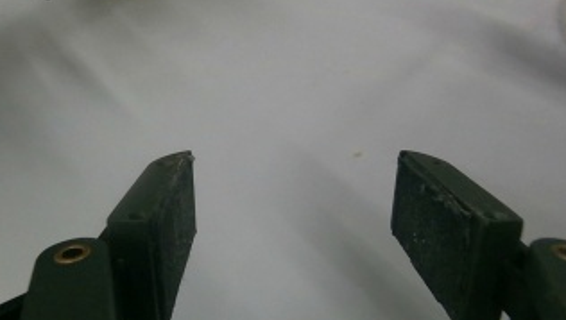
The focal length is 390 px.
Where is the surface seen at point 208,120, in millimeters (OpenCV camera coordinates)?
(-39, -20, 200)

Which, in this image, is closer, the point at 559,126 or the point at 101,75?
the point at 559,126

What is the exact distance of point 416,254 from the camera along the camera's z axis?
93 millimetres

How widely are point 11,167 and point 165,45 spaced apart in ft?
0.38

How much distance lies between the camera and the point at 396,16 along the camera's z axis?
0.674 ft

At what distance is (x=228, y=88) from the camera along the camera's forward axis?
208 mm

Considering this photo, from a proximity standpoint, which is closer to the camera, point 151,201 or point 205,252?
point 151,201

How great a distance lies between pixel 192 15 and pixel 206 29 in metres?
0.02

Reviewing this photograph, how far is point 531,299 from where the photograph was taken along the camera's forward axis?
6.6 cm

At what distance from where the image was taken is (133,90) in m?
0.23

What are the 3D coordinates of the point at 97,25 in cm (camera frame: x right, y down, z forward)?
(-13.5, -9.8, 27.7)

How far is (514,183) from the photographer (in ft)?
0.47

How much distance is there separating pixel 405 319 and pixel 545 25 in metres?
0.15

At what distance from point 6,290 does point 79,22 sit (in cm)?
20.1

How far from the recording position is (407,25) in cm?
20.0

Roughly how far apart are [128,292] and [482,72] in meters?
0.17

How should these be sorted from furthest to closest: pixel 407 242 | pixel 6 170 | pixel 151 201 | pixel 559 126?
pixel 6 170 → pixel 559 126 → pixel 407 242 → pixel 151 201

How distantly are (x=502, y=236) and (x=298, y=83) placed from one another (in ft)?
0.46

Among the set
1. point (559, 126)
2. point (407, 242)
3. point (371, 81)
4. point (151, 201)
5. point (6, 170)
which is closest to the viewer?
point (151, 201)

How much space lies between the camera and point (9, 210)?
202mm

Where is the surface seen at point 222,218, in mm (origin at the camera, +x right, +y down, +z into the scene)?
(-26, 25, 167)

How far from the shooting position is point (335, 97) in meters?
0.19

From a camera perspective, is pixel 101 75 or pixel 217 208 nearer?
pixel 217 208
